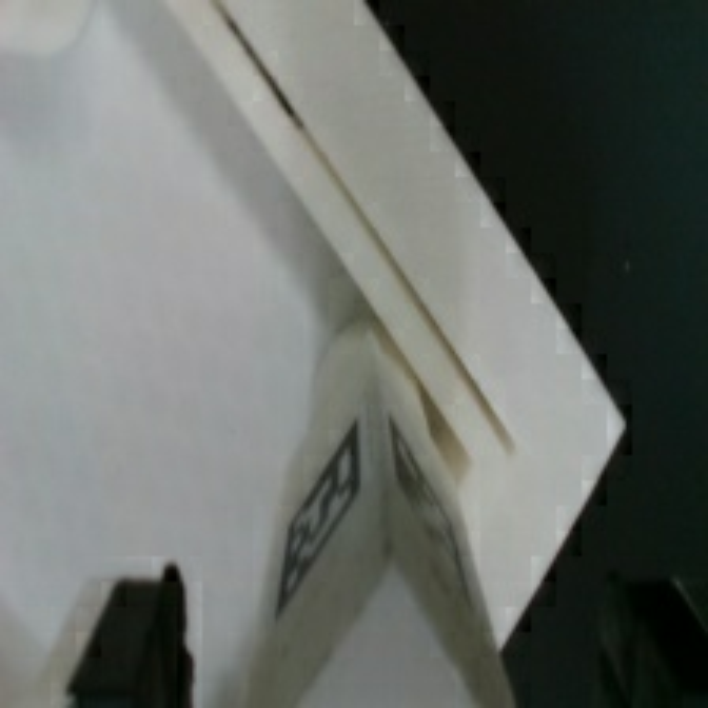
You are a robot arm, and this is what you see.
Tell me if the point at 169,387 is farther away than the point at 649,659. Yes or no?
Yes.

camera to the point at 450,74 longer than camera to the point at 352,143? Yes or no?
Yes.

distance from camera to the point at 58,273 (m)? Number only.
0.145

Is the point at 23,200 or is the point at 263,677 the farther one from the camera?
point at 23,200

